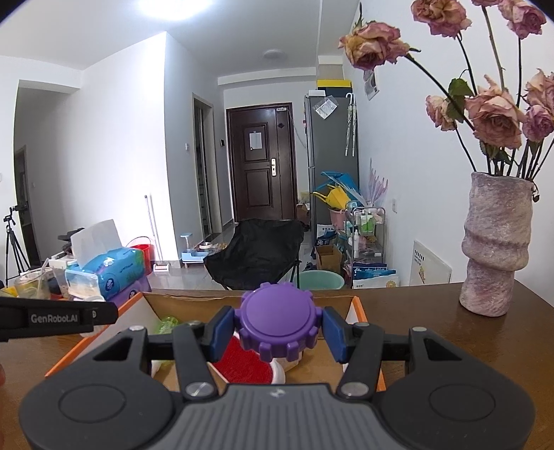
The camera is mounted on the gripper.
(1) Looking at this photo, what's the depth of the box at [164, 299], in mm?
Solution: 369 mm.
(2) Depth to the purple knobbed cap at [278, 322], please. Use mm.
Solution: 127 mm.
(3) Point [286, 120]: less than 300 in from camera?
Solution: Yep.
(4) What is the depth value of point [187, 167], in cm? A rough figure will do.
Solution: 305 cm.
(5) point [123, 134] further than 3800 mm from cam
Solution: Nope.
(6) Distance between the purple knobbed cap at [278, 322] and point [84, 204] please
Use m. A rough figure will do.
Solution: 3.55 m.
